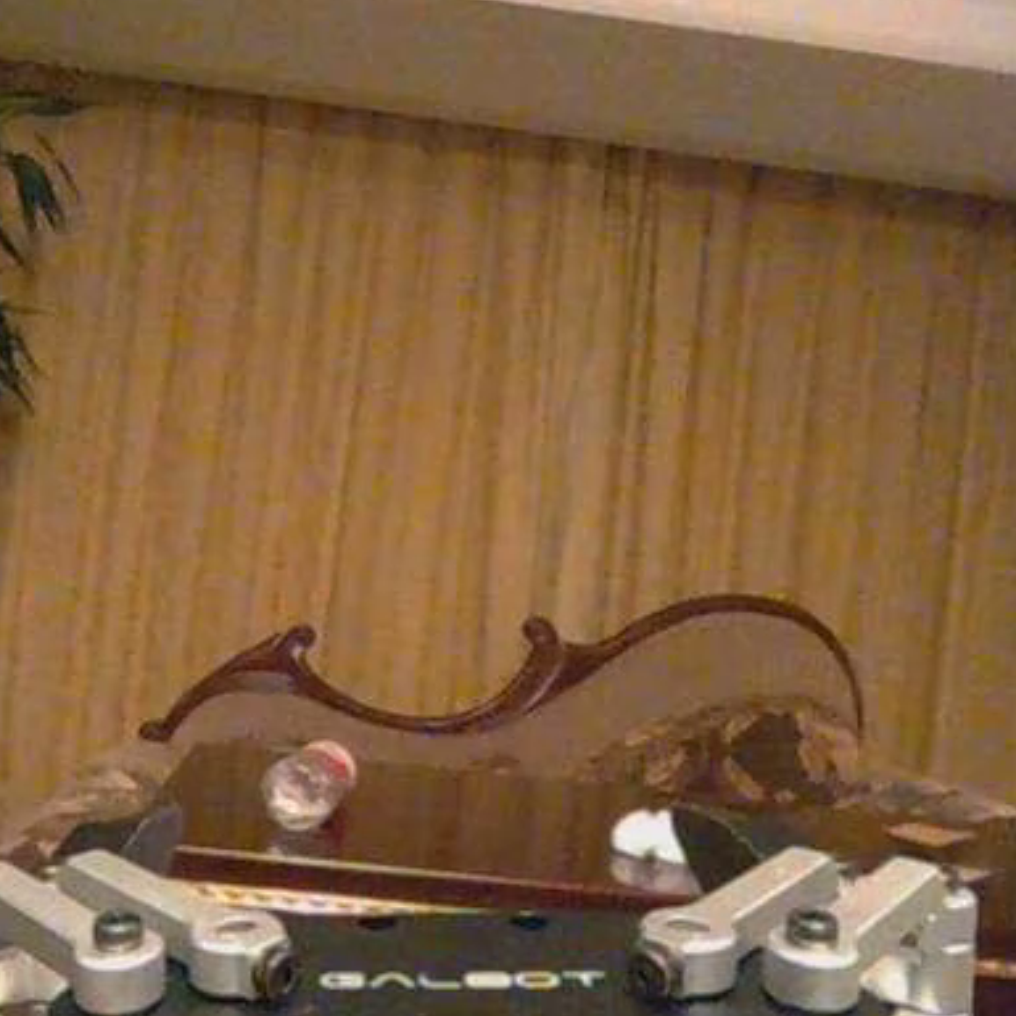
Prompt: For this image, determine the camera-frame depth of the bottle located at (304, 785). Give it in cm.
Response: 91.6 centimeters

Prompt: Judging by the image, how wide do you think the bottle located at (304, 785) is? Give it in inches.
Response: 3.7 inches

